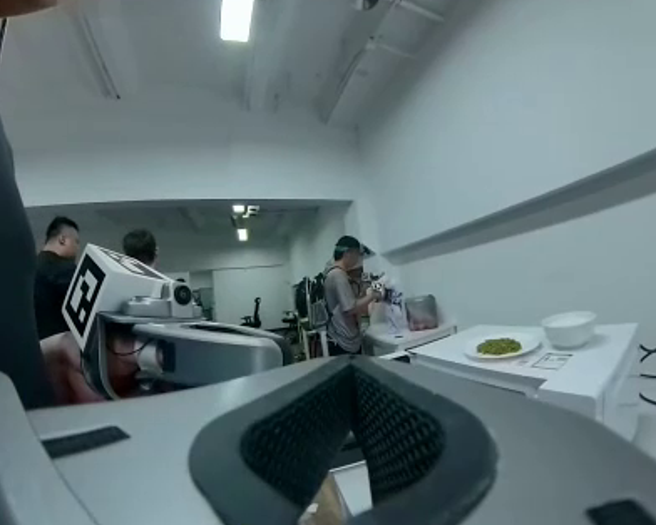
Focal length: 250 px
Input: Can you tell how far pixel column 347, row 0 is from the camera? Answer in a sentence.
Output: Pixel column 347, row 0 appears at a camera distance of 4.5 feet.
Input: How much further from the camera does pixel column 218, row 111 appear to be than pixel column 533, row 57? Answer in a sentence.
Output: The distance from the camera to pixel column 218, row 111 minus the distance to pixel column 533, row 57 comes out to 5.2 feet.
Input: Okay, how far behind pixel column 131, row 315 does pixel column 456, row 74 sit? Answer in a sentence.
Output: Relative to pixel column 131, row 315, pixel column 456, row 74 is further back by 4.0 feet.
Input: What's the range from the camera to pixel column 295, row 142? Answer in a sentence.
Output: From where the picture was taken, pixel column 295, row 142 is about 8.8 feet away.
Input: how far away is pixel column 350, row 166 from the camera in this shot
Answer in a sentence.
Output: Seen from the camera, pixel column 350, row 166 lies at a depth of 9.3 feet.
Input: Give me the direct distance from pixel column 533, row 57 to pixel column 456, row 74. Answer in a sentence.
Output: Pixel column 456, row 74 lies at a distance from pixel column 533, row 57 of about 2.0 feet.
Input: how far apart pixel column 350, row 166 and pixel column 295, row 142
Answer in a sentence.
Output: The Euclidean distance from pixel column 350, row 166 to pixel column 295, row 142 measures 2.3 feet.
